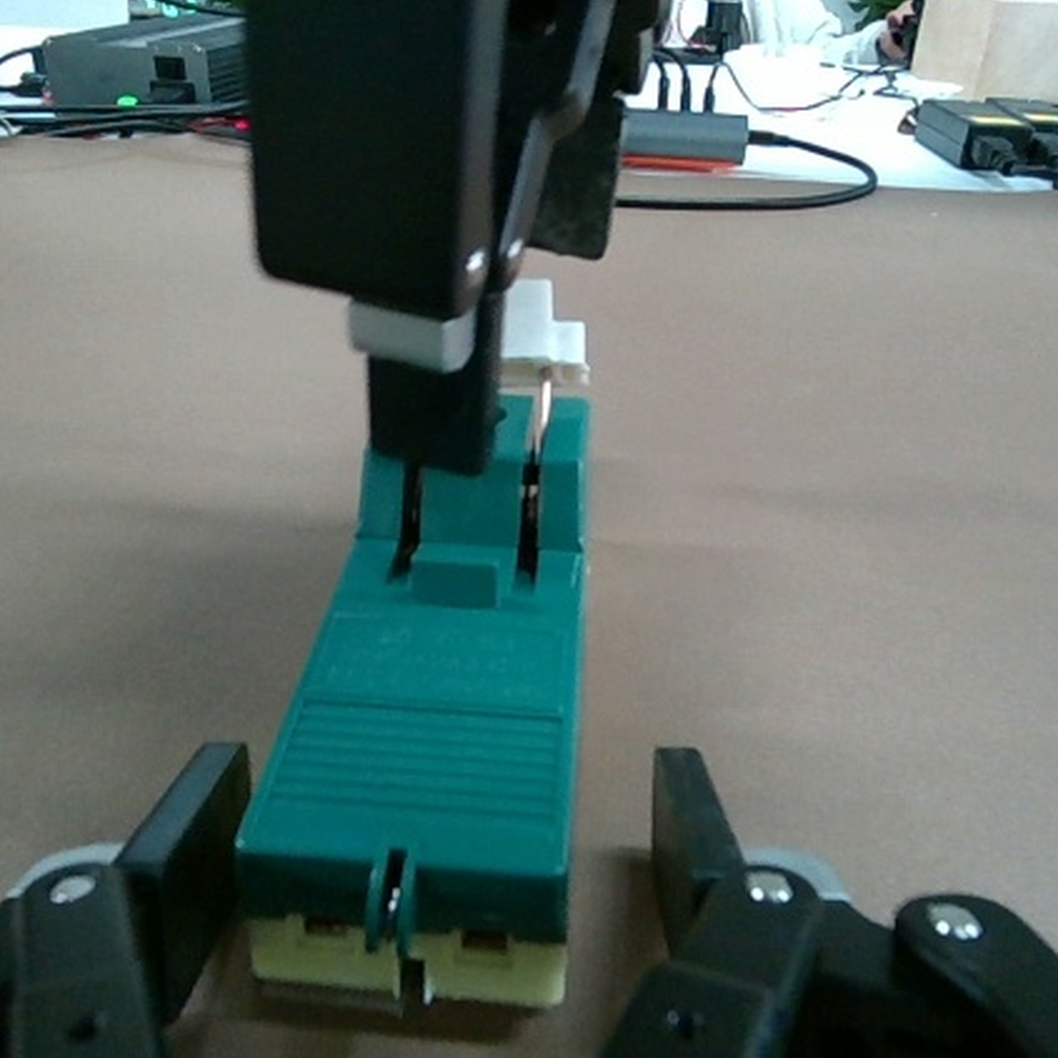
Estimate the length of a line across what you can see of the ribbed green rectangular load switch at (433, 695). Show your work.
Actual size ≈ 4.2 cm
Edge pixels: (299, 688), (576, 703)
Apparent size = √((576 − 299)² + (703 − 688)²) = 277 px
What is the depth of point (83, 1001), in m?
0.086
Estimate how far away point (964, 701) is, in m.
0.192
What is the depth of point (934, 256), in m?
0.455
